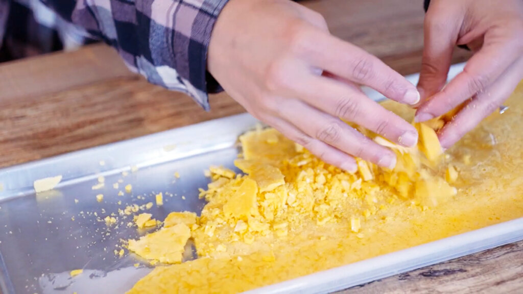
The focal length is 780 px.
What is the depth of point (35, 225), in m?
0.531
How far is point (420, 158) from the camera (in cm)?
52.6
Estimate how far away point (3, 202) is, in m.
0.555
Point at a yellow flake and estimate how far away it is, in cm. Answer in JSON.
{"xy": [162, 244], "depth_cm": 50.3}
